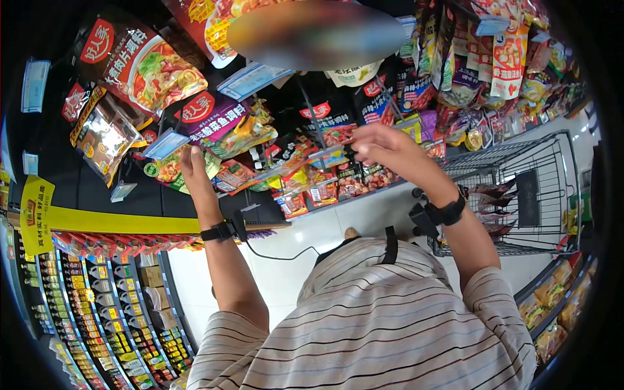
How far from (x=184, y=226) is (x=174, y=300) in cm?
201.8

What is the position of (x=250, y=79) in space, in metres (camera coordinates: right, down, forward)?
(-0.056, -0.128, 0.193)

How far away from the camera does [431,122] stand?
0.674m

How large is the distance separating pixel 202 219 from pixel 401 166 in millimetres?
375

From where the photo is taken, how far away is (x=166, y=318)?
157.7cm

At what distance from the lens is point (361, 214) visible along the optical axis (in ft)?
4.164

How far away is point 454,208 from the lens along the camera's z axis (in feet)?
0.787

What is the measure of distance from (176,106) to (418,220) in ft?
1.614

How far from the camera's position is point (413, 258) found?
344mm

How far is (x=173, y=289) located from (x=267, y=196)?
1881 millimetres

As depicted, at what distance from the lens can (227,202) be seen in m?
0.803

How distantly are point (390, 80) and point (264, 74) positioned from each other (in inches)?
19.26

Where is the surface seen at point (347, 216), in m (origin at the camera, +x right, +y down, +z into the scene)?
(0.317, 0.159, 1.319)

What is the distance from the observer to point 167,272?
1938 mm

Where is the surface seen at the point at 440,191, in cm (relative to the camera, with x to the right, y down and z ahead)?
(21.3, -0.3, 25.1)

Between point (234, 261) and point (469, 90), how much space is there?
0.921m

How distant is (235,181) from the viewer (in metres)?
0.711

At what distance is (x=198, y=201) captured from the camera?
1.209ft
